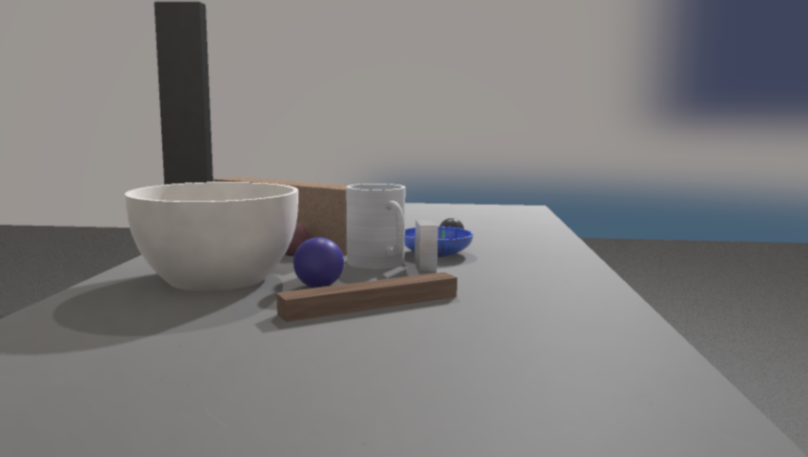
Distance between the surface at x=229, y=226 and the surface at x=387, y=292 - 17.7 cm
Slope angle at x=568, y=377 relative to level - 0 deg
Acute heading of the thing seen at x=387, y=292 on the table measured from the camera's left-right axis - 28 deg
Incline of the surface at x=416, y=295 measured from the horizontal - 90 deg
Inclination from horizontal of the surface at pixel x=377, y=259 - 90 deg
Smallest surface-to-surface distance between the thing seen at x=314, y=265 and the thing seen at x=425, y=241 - 10.8 cm
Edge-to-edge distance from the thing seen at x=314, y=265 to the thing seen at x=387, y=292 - 4.7 cm
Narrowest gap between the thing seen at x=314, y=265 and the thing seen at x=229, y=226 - 1.7 cm
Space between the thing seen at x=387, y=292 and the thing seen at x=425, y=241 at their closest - 8.5 cm
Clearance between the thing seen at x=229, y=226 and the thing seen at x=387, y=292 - 8.3 cm
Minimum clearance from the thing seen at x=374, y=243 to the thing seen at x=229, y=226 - 7.1 cm
